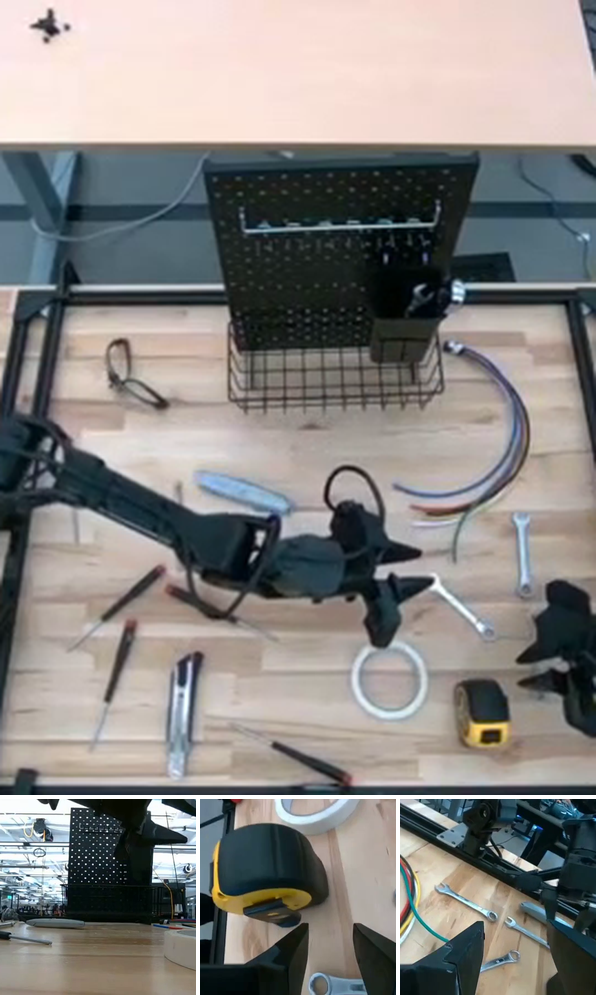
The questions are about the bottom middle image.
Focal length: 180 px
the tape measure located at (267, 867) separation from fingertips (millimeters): 53
